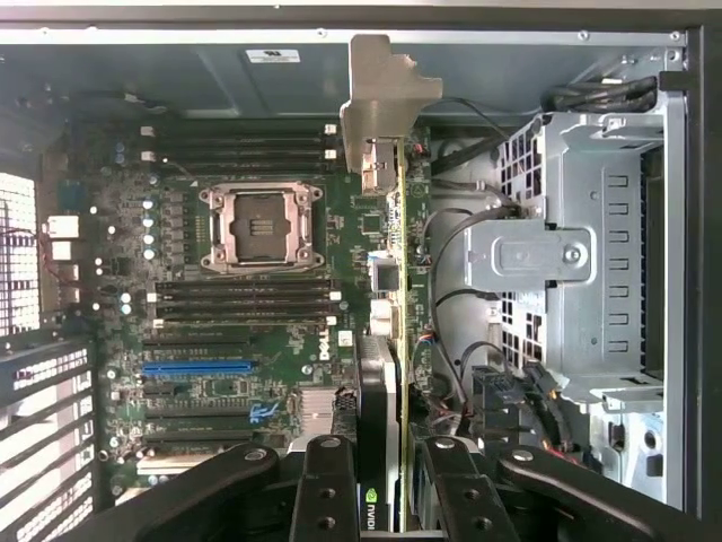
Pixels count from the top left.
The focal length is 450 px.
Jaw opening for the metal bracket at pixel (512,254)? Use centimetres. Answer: It's about 4.8cm across.
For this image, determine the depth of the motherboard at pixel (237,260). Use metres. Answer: The depth is 0.367m.
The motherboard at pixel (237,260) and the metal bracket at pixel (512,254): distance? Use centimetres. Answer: It comes to 21.5cm.
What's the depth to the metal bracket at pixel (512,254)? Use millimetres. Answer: Estimated at 300mm.
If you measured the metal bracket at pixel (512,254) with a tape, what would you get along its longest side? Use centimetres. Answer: About 8.5cm.
